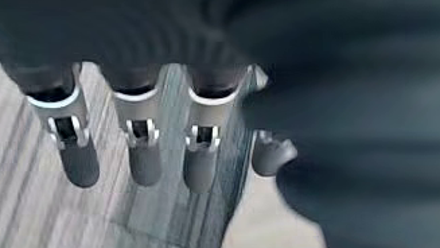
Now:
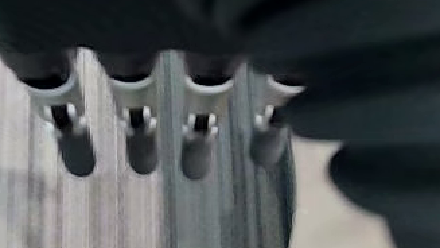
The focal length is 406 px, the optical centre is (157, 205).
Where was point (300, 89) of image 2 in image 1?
on the gripper
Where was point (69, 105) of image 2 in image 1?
on the gripper
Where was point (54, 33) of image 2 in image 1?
on the gripper
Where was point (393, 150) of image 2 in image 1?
on the gripper
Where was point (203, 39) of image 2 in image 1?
on the gripper
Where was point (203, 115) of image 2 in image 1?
on the gripper
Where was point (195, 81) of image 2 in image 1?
on the gripper
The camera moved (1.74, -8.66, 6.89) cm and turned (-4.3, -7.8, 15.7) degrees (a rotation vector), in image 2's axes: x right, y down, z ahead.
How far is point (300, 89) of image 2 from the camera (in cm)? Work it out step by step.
Match in image 1: it moves with the camera, so can't triangulate
Estimated depth ~ 6.8 cm
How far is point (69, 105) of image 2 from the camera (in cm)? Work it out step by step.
Match in image 1: it moves with the camera, so can't triangulate
Estimated depth ~ 14.0 cm
